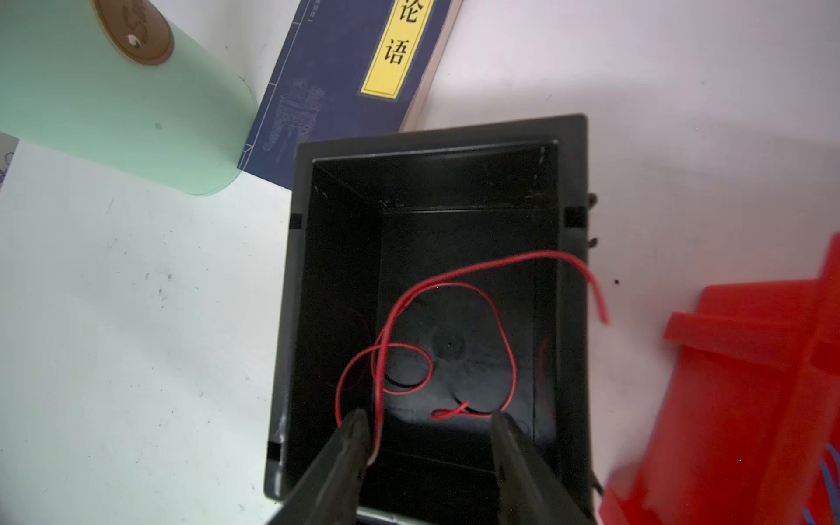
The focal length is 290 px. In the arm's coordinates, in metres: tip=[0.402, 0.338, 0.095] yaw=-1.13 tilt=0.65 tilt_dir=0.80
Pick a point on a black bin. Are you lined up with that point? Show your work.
Black bin: at (299, 318)
Where the gripper would land if it went straight down: (461, 371)
Gap right in the picture ~ -0.058 m
Gap up in the picture ~ 0.032 m
Picture right, in the arm's axes = (cos(yaw), sin(yaw)) = (cos(-1.13), sin(-1.13)) = (0.427, -0.904)
Picture up, in the arm's axes = (-sin(yaw), cos(yaw)) = (0.904, 0.427)
Move = gap right * picture right + gap up * picture up = -0.058 * (0.427, -0.904) + 0.032 * (0.904, 0.427) = (0.004, 0.066) m
New position = tip + move = (0.402, 0.338) + (0.004, 0.066) = (0.406, 0.404) m
Distance to move = sqrt(0.004**2 + 0.066**2) = 0.066 m
Lined up (within 0.02 m)? 0.066 >= 0.02, so no
